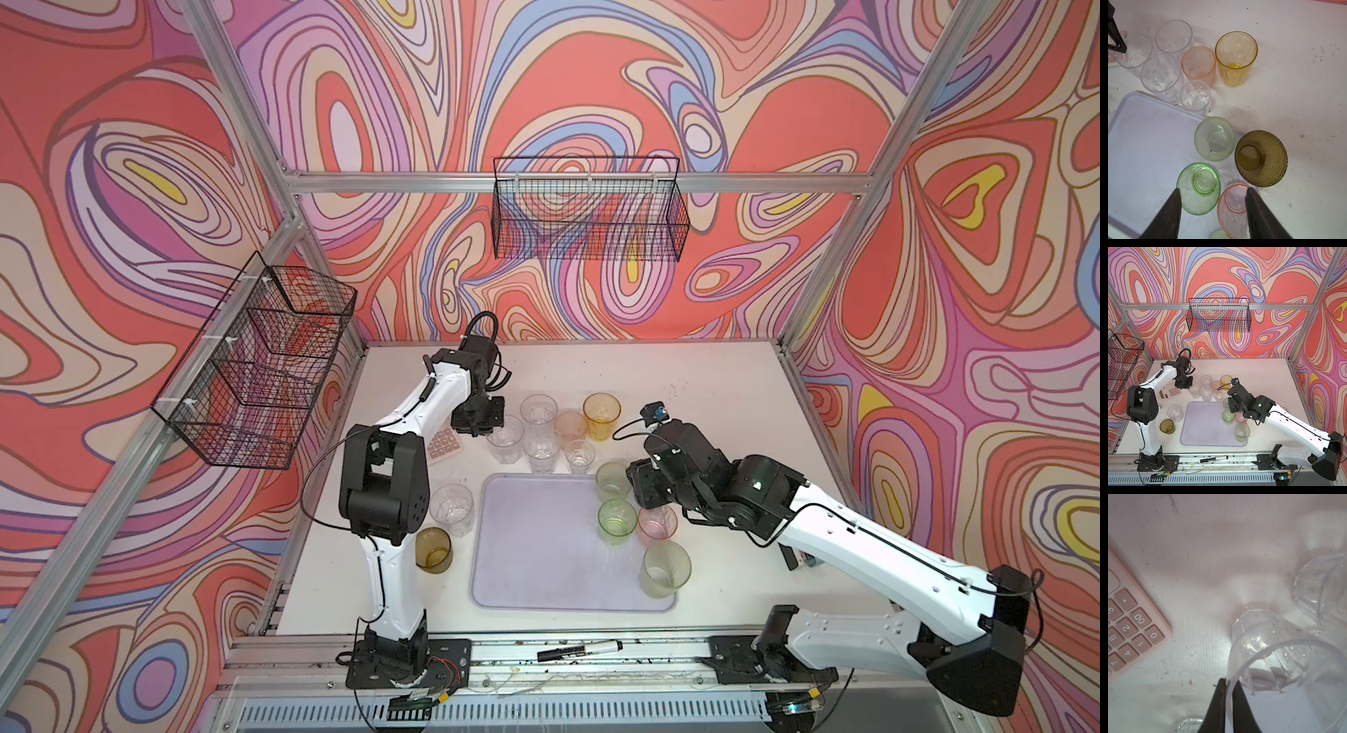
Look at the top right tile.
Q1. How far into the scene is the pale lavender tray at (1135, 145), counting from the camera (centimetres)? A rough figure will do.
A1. 30 centimetres

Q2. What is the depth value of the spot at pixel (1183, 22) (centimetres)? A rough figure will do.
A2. 28 centimetres

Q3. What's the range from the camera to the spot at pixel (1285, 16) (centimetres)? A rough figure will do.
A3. 41 centimetres

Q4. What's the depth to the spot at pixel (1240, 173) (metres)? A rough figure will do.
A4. 0.20 metres

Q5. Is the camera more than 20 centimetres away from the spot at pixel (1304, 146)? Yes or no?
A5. Yes

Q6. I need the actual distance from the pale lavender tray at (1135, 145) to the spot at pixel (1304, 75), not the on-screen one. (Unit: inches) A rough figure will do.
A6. 17 inches

